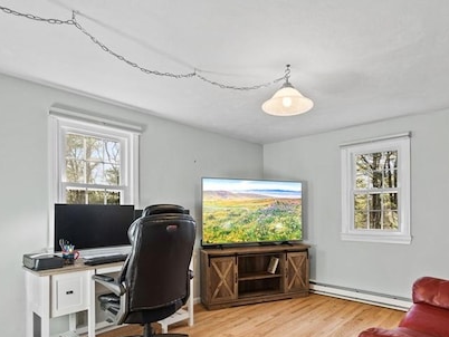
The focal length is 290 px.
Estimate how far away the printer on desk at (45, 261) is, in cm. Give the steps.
Endpoints: (22, 263), (64, 260)
True size ≈ 32.5 cm
Size in the image = √((64 − 22)² + (263 − 260)²) = 42 px
Depth = focal length × true size / size in the image = 290 × 32.5 / 42 = 224.4 cm
